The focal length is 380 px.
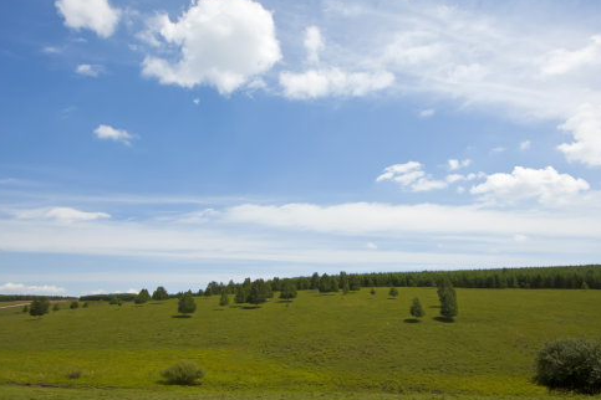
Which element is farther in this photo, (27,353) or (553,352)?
(27,353)

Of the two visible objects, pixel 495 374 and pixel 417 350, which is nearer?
pixel 495 374

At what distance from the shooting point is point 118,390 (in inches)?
1947

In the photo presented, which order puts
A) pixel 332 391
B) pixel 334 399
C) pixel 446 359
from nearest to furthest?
pixel 334 399 < pixel 332 391 < pixel 446 359

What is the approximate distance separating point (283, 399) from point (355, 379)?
2800 cm

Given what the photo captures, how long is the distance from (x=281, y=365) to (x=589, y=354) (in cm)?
4980

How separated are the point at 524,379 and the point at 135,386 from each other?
197 feet

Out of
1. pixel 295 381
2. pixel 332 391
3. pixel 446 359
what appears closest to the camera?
pixel 332 391

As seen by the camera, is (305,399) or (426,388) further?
(426,388)

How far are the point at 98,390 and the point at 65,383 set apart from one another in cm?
1099

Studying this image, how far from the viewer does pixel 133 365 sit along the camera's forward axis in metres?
67.5

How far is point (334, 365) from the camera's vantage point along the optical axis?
7055cm

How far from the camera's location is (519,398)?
35.7 meters

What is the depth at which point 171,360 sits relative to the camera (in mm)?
73020

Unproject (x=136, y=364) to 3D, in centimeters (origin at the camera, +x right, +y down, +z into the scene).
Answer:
(-2914, 2963, 6854)

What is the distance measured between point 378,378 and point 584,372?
32.2m

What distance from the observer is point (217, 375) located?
206 feet

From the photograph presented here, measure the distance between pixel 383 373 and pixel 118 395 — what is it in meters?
42.3

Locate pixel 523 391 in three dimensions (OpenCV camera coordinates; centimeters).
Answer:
(3125, 2717, 5255)

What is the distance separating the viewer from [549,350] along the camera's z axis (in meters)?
40.7

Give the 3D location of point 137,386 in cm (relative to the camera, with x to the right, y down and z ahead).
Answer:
(-2264, 2632, 5359)

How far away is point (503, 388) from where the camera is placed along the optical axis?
55.2 metres

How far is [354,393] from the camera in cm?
4809
